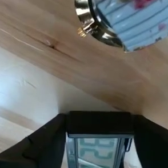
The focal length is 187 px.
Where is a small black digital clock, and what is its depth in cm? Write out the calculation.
Pixel: (98, 152)
Edges: (66, 150), (126, 151)
Apparent size = √((126 - 66)² + (151 - 150)²) = 60 px
Physical size ≈ 3.1 cm
Distance = focal length × physical size / apparent size = 187 × 3.1 / 60 = 9.7 cm
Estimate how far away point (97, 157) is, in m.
0.10
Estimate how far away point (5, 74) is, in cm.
8.4
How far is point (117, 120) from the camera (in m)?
0.09
